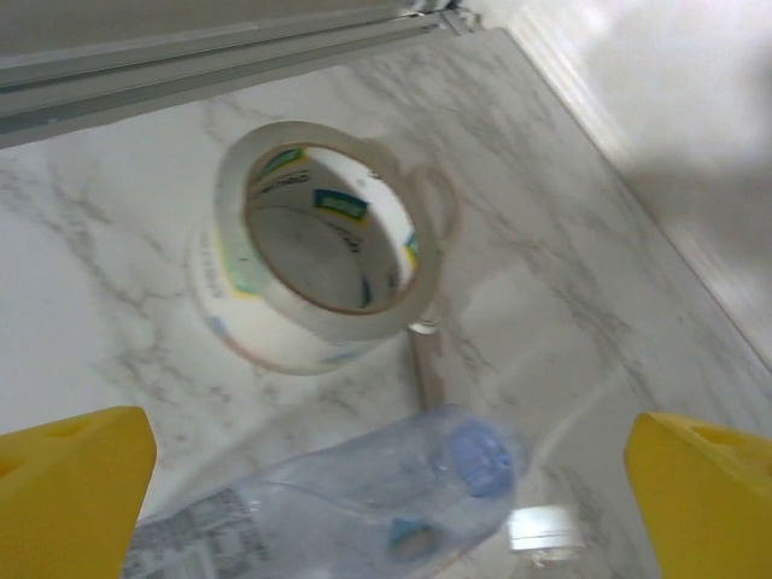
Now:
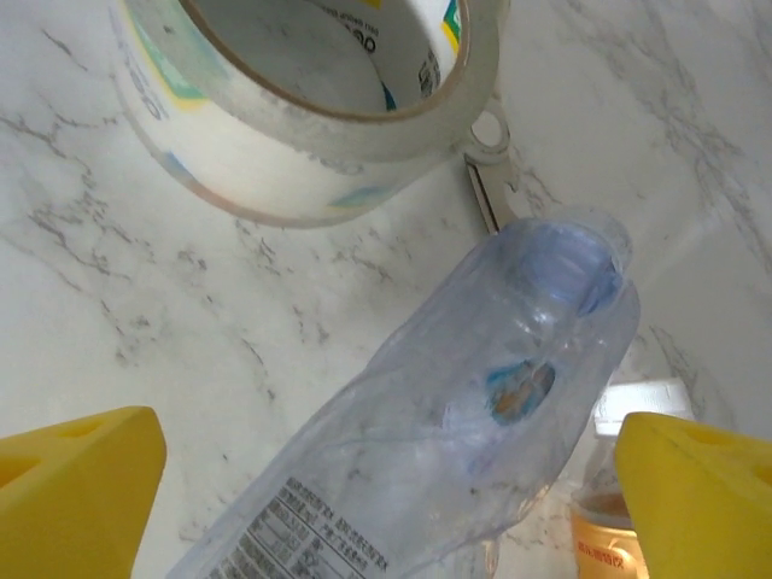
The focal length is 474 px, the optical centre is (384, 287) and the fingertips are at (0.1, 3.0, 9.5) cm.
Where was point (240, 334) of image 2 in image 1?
[246, 451]
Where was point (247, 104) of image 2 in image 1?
[282, 301]
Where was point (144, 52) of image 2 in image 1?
[222, 264]
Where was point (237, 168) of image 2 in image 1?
[262, 334]
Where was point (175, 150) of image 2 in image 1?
[221, 317]
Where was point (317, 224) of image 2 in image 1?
[310, 373]
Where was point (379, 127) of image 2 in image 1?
[360, 318]
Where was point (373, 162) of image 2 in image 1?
[353, 340]
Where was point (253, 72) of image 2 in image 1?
[288, 282]
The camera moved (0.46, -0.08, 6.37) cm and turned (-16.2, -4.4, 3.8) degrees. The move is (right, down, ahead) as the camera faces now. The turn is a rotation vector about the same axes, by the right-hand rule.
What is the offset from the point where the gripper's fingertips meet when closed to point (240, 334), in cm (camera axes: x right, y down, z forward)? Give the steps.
Same point in image 1: (246, 451)
Lens distortion: small
Corrected for the turn = (246, 451) rotated by (16.2, 4.4, -3.8) degrees = (297, 316)
Disparity in x = 297 - 240 = 57 px
Pixels from centre = 297 - 384 = -87 px
Depth = (focal length * move right - pixels from centre * move ahead) / disparity = (474 * 0.46 - (-87) * 6.37) / 57 = (218.04 - (-554.19)) / 57 = 772.23 / 57 = 13.5 cm
Right of the camera = (x - centre x) * depth / focal length = (240 - 384) * 13.5 / 474 = -4.1 cm
Down from the camera = (y - centre y) * depth / focal length = (334 - 287) * 13.5 / 474 = 1.3 cm
From the fingertips = (right, down, depth) - fingertips = (-4.1, 1.3, 13.5) - (0.1, 3.0, 9.5) = (-4.2, -1.7, 4.0) cm
Between the fingers? no
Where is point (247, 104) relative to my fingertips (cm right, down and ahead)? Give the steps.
Same point in image 1: (282, 301)
Lens distortion: small
Corrected for the turn = (282, 301) rotated by (16.2, 4.4, -3.8) degrees = (314, 171)
Disparity in x = 314 - 247 = 67 px
Pixels from centre = 314 - 384 = -70 px
Depth = (focal length * move right - pixels from centre * move ahead) / disparity = (474 * 0.46 - (-70) * 6.37) / 67 = (218.04 - (-445.9)) / 67 = 663.94 / 67 = 9.9 cm
Right of the camera = (x - centre x) * depth / focal length = (247 - 384) * 9.9 / 474 = -2.9 cm
Down from the camera = (y - centre y) * depth / focal length = (104 - 287) * 9.9 / 474 = -3.8 cm
From the fingertips = (right, down, depth) - fingertips = (-2.9, -3.8, 9.9) - (0.1, 3.0, 9.5) = (-3.0, -6.8, 0.4) cm
Between the fingers? no
